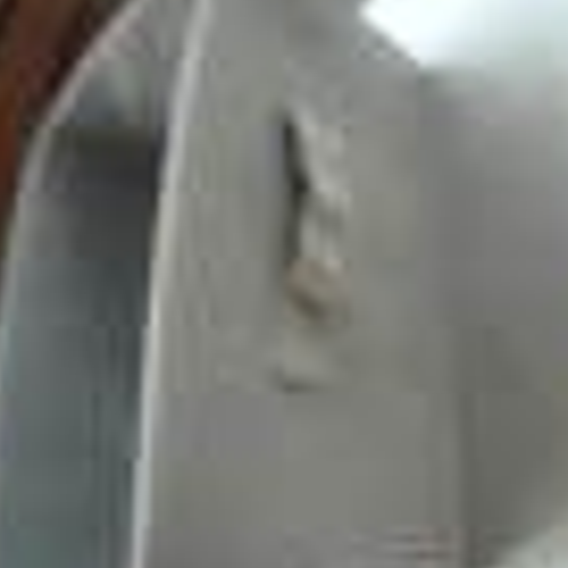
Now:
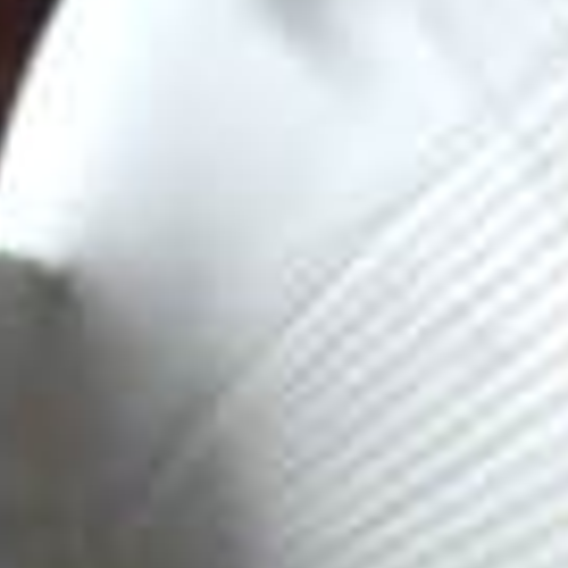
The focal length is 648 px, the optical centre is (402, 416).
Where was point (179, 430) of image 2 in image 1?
[479, 106]
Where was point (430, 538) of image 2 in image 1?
out of view
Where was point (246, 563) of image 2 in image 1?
[532, 141]
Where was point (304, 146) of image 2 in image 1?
out of view
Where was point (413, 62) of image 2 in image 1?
out of view
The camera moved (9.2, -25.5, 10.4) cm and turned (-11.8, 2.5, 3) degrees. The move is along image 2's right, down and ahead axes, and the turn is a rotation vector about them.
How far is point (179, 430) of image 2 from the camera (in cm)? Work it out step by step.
Same point in image 1: (479, 106)
Lens distortion: too large to triangulate
Estimated depth: about 20.5 cm
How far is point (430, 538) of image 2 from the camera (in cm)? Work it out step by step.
Same point in image 1: out of view, so can't triangulate
Estimated depth: about 14.6 cm
